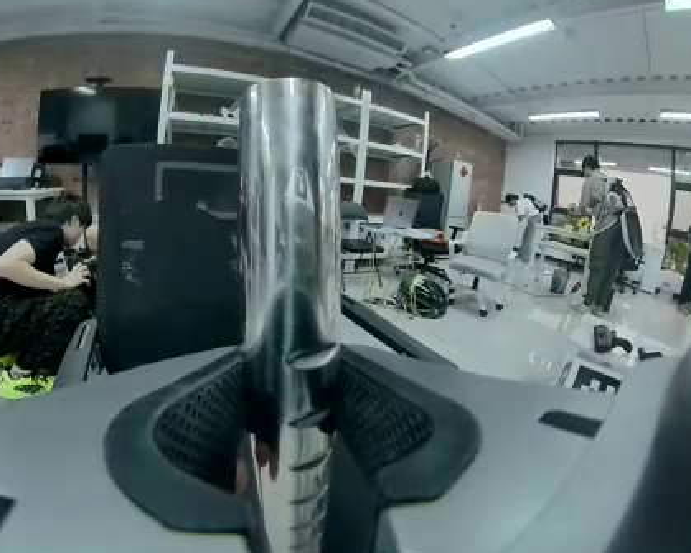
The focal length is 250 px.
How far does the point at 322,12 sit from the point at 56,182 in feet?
11.663

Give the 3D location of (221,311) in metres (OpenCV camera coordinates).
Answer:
(-0.254, 0.080, 0.486)

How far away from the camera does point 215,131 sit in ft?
7.217

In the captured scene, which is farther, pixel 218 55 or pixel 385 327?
pixel 218 55

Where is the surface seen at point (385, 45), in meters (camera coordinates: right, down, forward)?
(0.641, -2.739, 2.306)

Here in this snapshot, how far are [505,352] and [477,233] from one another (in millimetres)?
1367

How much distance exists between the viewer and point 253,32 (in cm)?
204.6

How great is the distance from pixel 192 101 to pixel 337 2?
2042 mm

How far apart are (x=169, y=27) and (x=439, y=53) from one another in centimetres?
351.6

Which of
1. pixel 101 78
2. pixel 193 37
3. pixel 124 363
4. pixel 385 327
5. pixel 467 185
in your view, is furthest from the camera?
pixel 467 185

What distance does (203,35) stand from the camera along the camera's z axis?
1.761 metres

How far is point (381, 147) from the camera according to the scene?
284.2 centimetres

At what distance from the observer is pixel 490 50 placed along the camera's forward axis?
8.347 feet

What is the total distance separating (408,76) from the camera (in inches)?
123.55

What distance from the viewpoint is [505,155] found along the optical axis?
5.904 meters

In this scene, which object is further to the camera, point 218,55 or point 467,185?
point 467,185

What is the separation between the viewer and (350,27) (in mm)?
2017
